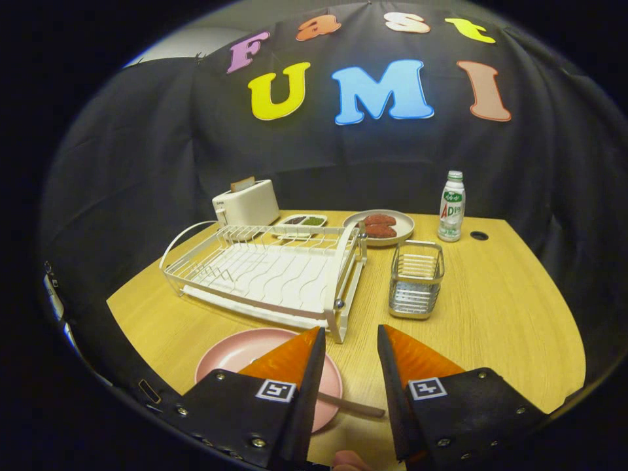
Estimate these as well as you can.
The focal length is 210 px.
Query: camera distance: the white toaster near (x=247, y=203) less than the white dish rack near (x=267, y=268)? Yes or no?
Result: No.
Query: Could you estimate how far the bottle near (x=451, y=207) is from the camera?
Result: ~0.40 m.
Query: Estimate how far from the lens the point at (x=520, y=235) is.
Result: ~0.50 m.
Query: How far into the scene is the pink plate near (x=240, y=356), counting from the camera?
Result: ~0.24 m.
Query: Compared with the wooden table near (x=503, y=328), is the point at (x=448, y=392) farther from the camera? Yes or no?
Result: No.
